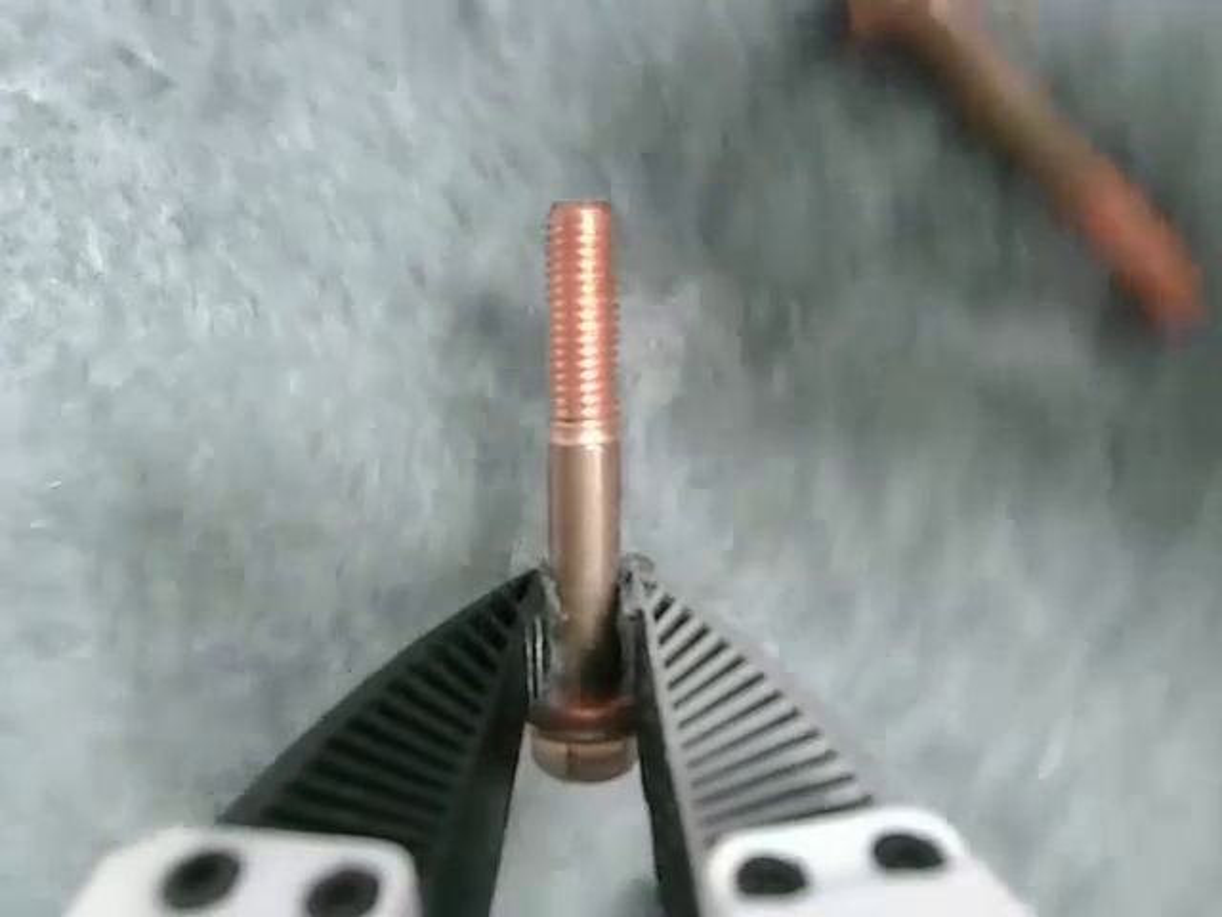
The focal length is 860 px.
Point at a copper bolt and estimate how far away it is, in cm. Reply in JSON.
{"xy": [583, 736], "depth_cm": 12.3}
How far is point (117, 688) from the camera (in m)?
0.208
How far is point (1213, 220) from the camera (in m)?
0.138
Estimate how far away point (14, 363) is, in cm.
18.6
